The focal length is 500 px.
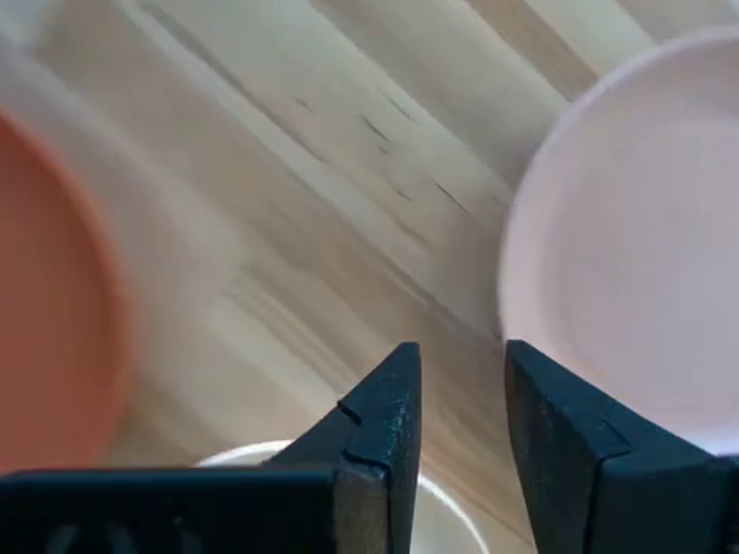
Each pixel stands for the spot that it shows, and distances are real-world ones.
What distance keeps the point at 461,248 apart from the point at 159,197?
0.430ft

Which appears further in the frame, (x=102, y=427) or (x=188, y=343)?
(x=188, y=343)

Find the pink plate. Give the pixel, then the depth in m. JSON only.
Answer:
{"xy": [687, 231], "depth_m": 0.214}

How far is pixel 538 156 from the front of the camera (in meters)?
0.213

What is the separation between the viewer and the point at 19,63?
0.705 feet

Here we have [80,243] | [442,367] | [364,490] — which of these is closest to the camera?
[364,490]

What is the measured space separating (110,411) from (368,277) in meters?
0.115

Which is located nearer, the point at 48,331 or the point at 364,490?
the point at 364,490

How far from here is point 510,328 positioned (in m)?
0.224

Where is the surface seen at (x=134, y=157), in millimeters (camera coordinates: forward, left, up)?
(219, 97, 50)

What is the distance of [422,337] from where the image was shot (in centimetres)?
22.7

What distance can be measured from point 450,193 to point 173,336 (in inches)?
5.42

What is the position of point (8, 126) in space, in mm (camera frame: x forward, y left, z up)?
(192, 129, 54)

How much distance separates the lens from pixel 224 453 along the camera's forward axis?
0.763ft

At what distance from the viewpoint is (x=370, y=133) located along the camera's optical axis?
0.702 feet

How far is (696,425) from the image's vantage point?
22.5 centimetres

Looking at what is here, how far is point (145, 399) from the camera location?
234 millimetres

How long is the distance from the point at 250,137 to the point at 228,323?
3.20 inches
